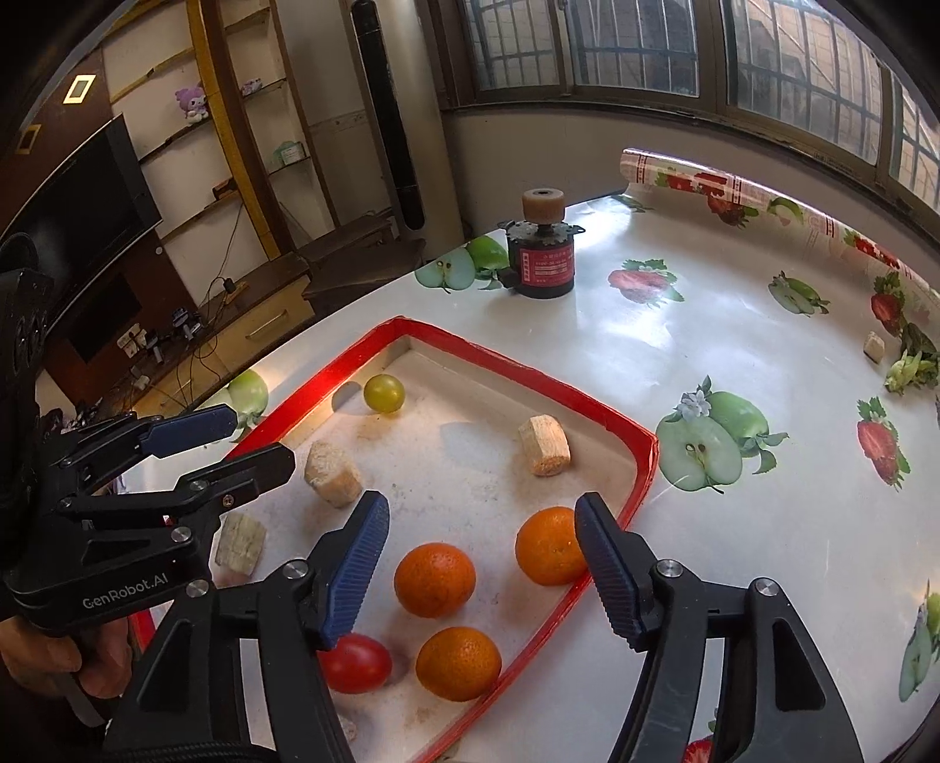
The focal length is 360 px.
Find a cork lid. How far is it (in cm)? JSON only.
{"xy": [543, 205], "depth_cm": 24.2}
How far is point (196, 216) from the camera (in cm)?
122.5
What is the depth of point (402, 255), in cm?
106.4
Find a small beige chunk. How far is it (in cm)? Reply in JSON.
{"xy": [543, 435], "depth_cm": 18.0}
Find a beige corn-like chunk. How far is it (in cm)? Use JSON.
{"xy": [242, 533], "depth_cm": 16.1}
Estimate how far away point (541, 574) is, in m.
0.137
